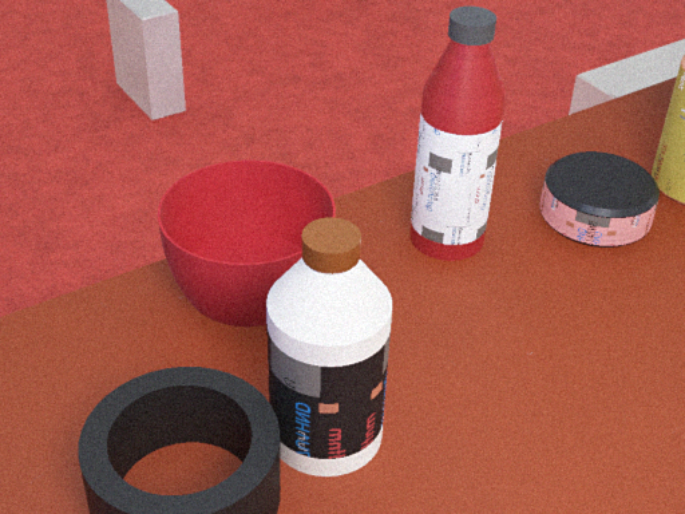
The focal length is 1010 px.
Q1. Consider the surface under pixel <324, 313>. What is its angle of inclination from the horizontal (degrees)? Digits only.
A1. 55

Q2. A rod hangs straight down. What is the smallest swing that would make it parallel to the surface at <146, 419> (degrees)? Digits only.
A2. 0

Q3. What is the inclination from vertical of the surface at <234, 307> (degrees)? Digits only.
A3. 15

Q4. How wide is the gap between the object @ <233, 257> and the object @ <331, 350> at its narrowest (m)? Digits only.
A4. 0.053

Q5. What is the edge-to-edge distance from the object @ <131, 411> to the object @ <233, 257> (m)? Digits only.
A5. 0.073

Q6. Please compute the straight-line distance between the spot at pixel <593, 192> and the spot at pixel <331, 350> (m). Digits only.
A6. 0.314

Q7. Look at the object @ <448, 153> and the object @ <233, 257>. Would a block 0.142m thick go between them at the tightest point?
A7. No.

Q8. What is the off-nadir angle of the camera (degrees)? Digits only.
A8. 51

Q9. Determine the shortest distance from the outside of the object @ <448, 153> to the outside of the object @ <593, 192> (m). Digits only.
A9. 0.050

